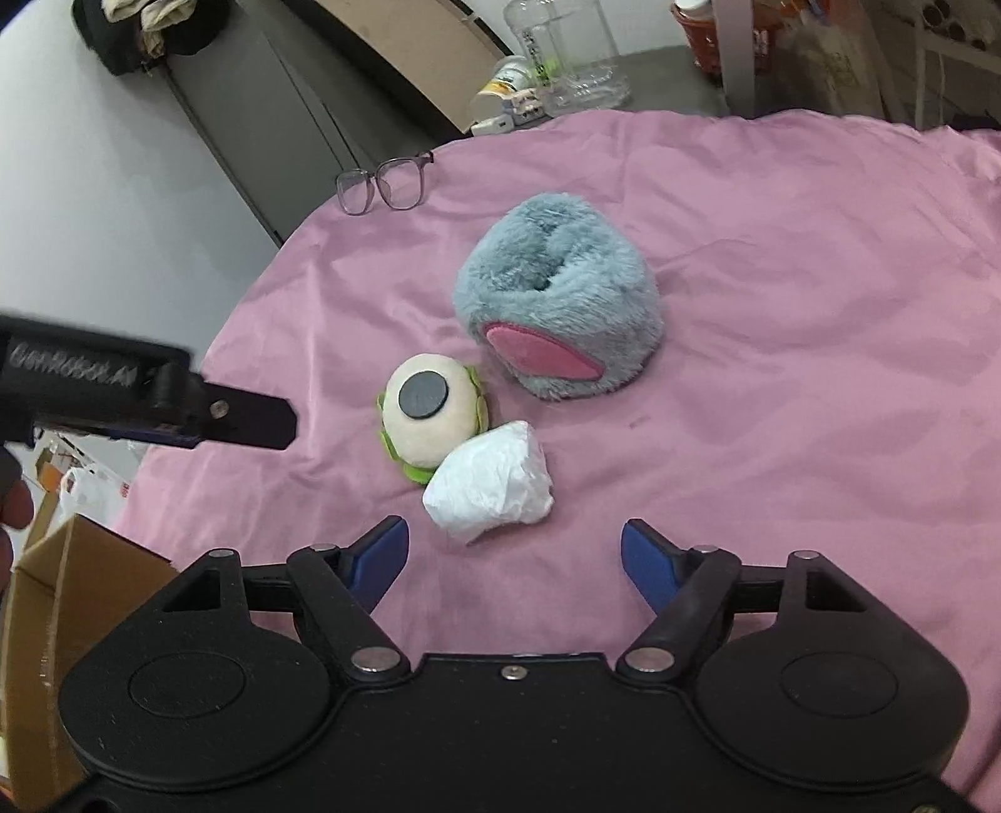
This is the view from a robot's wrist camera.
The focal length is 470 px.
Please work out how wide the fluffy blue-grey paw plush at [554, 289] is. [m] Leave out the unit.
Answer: 0.092
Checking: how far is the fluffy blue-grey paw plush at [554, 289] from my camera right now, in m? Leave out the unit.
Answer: 0.179
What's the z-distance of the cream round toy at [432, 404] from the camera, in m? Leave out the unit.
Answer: 0.208
